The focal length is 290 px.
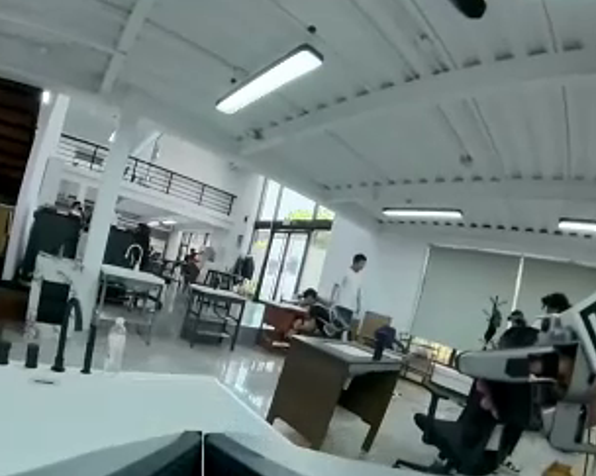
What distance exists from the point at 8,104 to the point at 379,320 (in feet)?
21.343

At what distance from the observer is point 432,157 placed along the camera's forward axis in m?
3.469

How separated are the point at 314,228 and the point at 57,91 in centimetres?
429.1

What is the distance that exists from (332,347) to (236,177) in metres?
4.085

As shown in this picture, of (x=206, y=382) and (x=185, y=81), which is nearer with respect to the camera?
(x=206, y=382)

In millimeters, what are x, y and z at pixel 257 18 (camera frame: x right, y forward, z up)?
(-185, 1933, 1575)

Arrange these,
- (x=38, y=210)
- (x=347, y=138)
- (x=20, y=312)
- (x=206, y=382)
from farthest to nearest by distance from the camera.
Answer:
(x=347, y=138) → (x=38, y=210) → (x=20, y=312) → (x=206, y=382)

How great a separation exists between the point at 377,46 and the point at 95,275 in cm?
323.0

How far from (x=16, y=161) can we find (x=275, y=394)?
4143 millimetres

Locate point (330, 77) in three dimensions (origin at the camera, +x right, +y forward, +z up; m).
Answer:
(0.326, 2.515, 1.363)

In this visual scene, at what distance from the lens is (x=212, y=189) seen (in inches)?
202.98

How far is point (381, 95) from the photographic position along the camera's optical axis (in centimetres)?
255.1

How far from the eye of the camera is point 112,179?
8.866 feet

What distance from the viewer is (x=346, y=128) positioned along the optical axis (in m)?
3.249

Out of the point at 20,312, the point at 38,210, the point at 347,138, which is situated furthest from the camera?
the point at 347,138

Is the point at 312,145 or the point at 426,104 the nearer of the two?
the point at 426,104

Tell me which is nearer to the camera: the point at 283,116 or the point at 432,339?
the point at 283,116

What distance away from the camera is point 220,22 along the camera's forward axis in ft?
6.437

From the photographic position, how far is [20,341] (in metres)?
1.601

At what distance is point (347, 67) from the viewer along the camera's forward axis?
7.796 feet

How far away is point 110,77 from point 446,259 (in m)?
5.859

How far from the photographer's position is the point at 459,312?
17.243ft

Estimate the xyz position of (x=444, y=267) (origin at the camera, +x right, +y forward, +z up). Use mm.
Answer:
(2745, 5612, -479)
